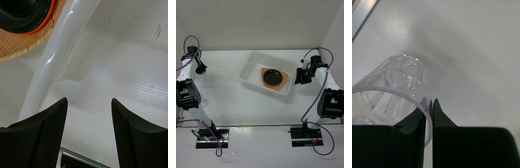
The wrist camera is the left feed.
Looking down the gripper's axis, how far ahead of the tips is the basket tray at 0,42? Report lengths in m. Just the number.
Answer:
0.124
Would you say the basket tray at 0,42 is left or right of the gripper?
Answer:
left
